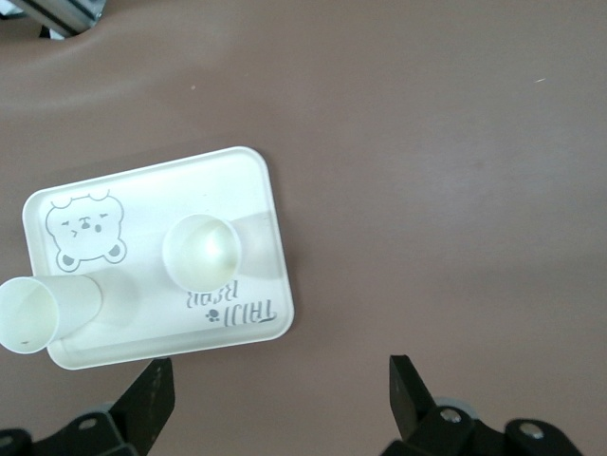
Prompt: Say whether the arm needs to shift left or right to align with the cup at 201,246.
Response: Left.

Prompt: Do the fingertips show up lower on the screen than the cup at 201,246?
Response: Yes.

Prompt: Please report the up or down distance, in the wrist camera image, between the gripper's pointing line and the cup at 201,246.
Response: Up 0.9 cm.

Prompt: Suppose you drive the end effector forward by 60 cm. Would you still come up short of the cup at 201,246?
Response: No.

